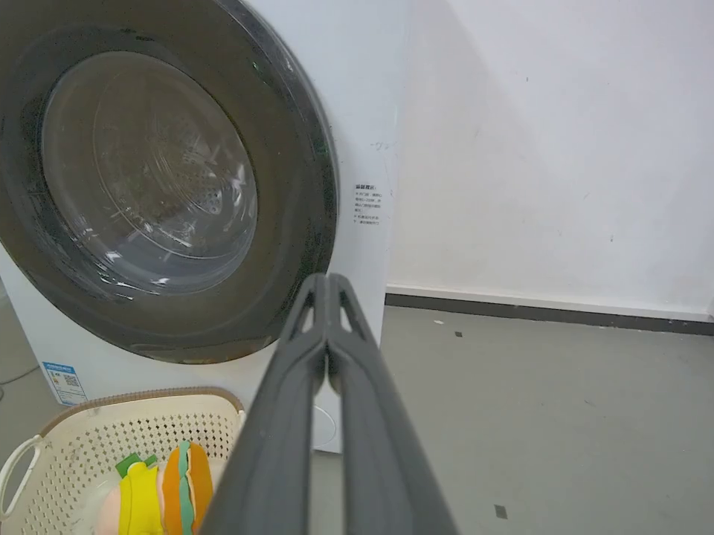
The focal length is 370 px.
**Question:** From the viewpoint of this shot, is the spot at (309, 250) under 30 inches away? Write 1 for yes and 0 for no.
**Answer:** 1

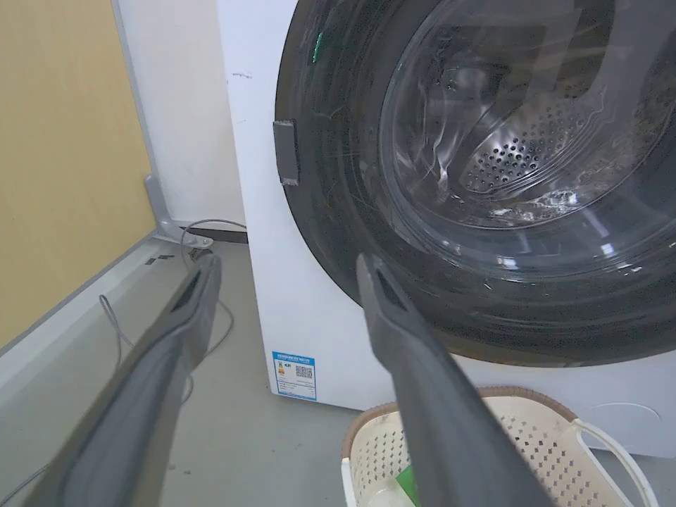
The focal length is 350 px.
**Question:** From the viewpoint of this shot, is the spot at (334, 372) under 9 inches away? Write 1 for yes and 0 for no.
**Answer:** 0

